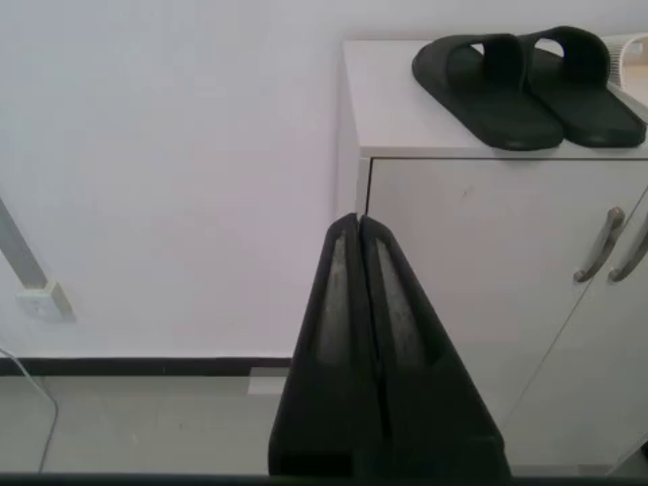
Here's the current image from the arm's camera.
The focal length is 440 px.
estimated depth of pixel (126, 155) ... 27 in
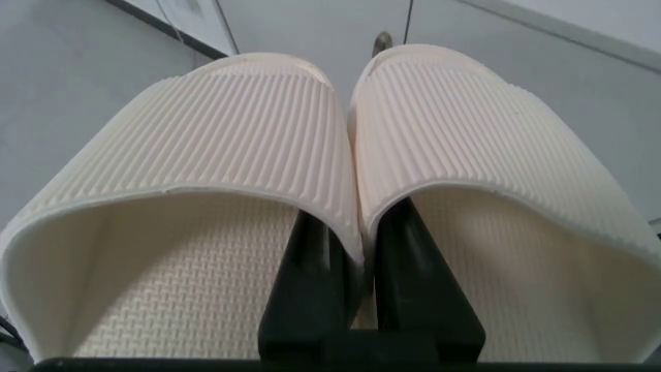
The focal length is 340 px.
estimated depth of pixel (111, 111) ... 50 in
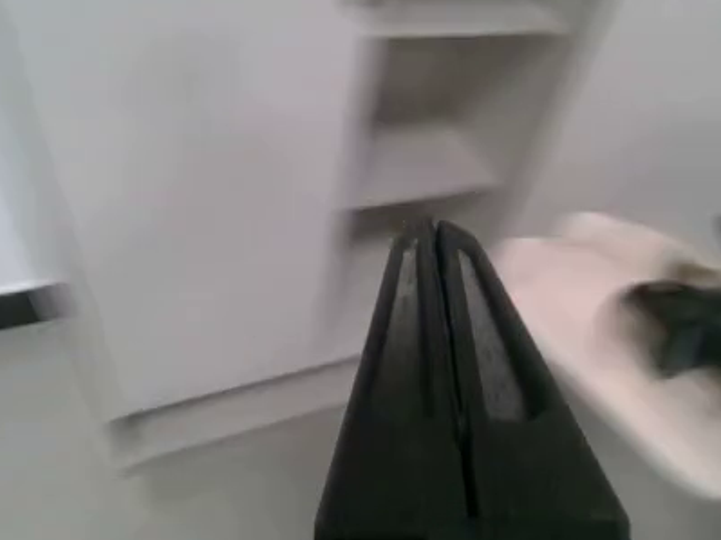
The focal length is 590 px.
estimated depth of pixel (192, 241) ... 20 in
